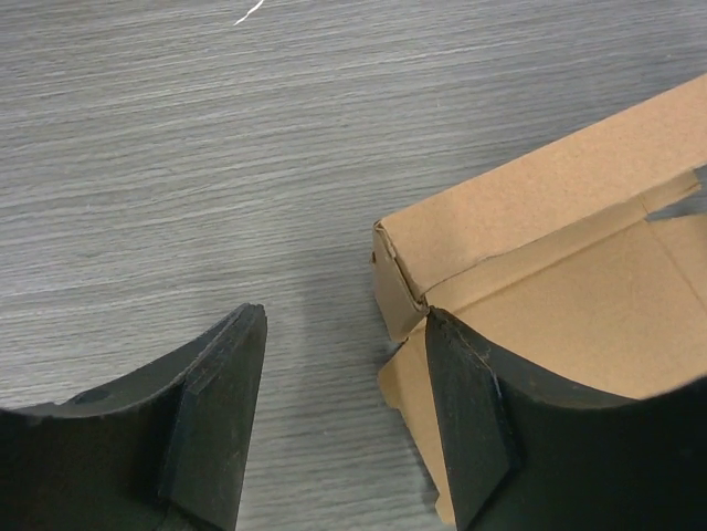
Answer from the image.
Prompt: How far would the fingers have to move in a straight line to touch the box at (541, 251)? (in centimeters)
Response: 10.1 cm

